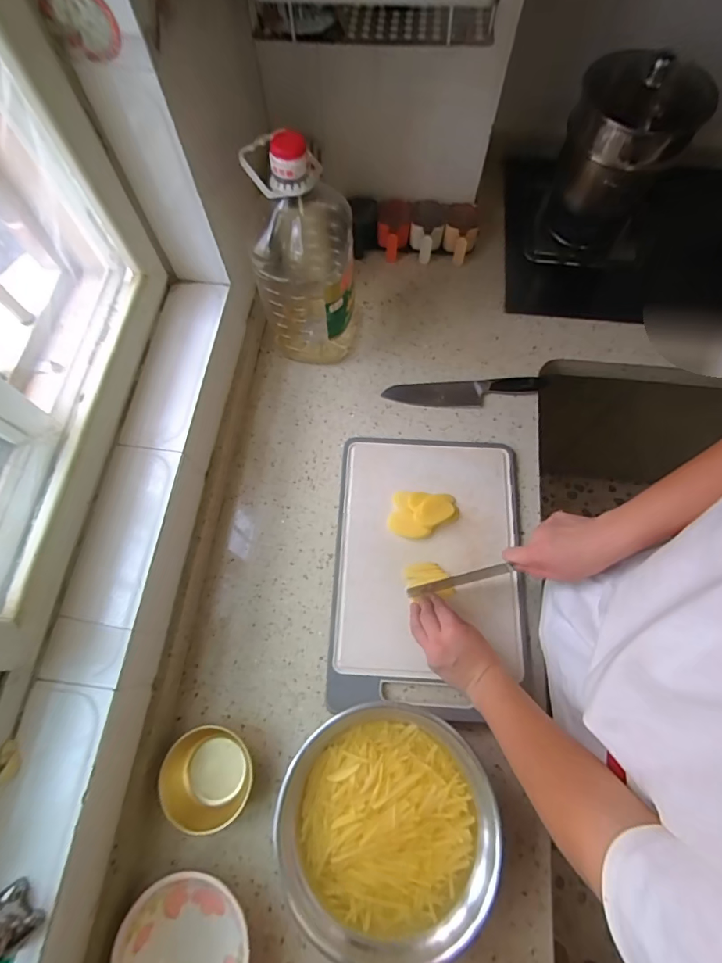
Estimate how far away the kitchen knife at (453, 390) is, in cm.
79.3
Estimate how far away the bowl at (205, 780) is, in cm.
57.9
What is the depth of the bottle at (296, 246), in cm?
69.2
